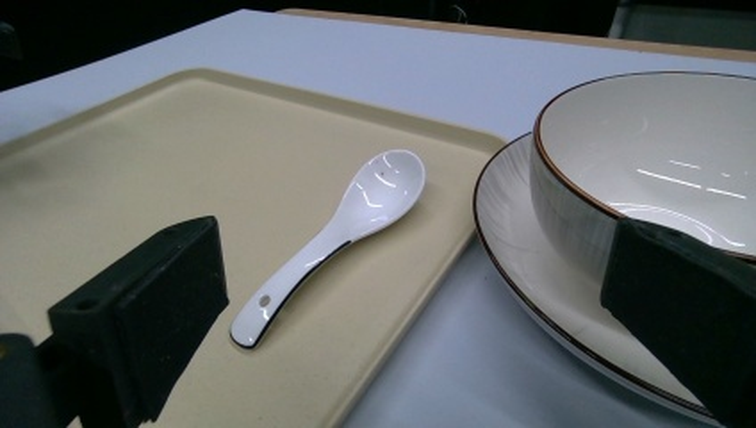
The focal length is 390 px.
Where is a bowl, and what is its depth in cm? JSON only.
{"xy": [644, 138], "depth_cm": 17.5}
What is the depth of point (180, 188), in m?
0.27
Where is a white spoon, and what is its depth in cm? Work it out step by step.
Pixel: (384, 191)
Endpoints: (234, 339), (416, 158)
Size in the image = sqrt((416 - 234)^2 + (339 - 158)^2) = 257 px
Real size: about 13.7 cm
Depth = focal length * real size / size in the image = 390 * 13.7 / 257 = 20.8 cm
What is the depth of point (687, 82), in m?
0.17
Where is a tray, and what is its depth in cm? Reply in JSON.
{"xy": [232, 147], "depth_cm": 30.4}
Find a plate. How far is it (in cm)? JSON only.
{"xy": [555, 289], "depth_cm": 16.8}
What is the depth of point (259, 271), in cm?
20.4
